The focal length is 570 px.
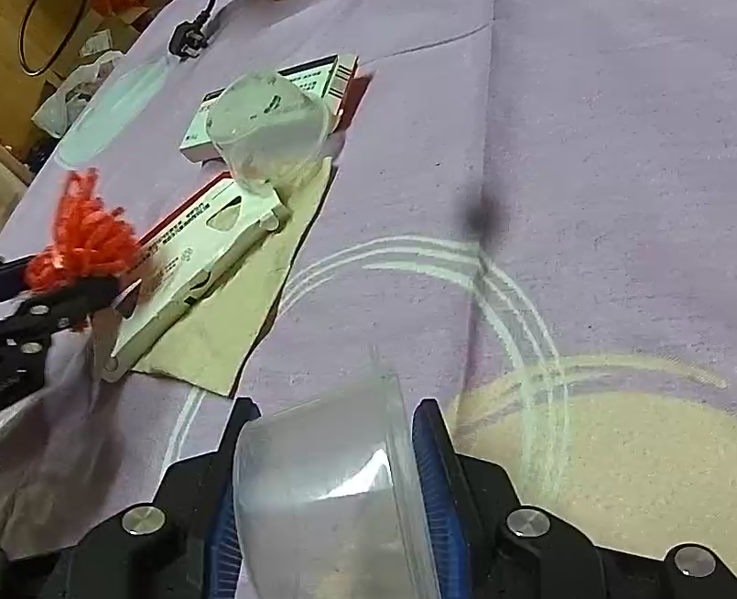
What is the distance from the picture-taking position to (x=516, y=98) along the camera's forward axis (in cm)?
21.6

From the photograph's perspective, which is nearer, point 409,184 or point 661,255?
point 661,255

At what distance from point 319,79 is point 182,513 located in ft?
0.79

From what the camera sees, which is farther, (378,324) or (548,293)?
(378,324)

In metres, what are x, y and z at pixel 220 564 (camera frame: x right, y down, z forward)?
(-0.021, 0.040, 0.075)

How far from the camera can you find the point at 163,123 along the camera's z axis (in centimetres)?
42.3

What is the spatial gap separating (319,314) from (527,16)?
7.02 inches

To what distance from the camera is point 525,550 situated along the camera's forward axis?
2.93 inches

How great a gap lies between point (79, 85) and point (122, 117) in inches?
59.41

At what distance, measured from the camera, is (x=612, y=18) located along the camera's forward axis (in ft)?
0.70

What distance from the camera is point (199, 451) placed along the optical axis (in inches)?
7.82

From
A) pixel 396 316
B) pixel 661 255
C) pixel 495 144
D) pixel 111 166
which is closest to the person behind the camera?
pixel 661 255

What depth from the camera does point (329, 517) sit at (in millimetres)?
89

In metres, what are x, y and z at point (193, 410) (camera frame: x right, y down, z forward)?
(-0.068, 0.044, 0.212)

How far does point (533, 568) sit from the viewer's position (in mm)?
73

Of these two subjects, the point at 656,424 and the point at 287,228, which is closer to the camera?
the point at 656,424

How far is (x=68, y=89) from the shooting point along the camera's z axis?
167.0 cm

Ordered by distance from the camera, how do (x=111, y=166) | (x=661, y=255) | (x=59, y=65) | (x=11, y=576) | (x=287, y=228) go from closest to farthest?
(x=11, y=576) → (x=661, y=255) → (x=287, y=228) → (x=111, y=166) → (x=59, y=65)

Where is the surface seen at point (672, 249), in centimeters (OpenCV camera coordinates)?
(8.9, -1.4, 14.7)

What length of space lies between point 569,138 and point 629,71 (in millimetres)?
43

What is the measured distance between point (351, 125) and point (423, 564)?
0.728ft

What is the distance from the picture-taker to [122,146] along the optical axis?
44.6cm

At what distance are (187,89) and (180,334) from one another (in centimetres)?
29.2
